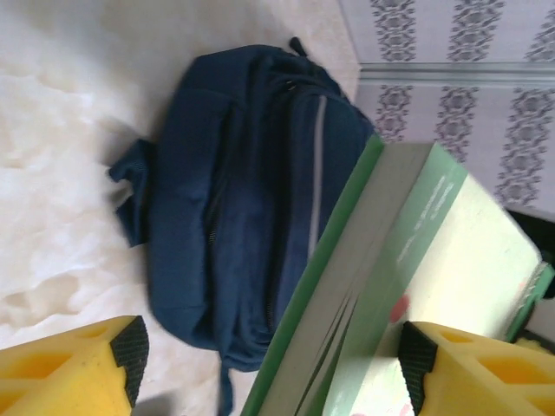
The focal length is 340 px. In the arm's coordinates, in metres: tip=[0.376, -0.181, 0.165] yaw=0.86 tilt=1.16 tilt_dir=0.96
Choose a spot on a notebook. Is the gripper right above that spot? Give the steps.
Notebook: at (416, 260)
Where the gripper would land: (274, 335)
Error right in the picture: about 0.021 m
Error up in the picture: about 0.020 m
Picture right, in the arm's axes = (cos(yaw), sin(yaw)) = (cos(0.86), sin(0.86)) = (0.652, 0.758)
Picture up, in the arm's axes = (-sin(yaw), cos(yaw)) = (-0.758, 0.652)
Move = error right * picture right + error up * picture up = 0.021 * (0.652, 0.758) + 0.020 * (-0.758, 0.652) = (-0.001, 0.029) m
New position = tip + move = (0.376, -0.181) + (-0.001, 0.029) = (0.375, -0.152) m
Length of the move = sqrt((-0.001)^2 + 0.029^2) = 0.029 m
Lined up (within 0.02 m)? 0.029 >= 0.02, so no
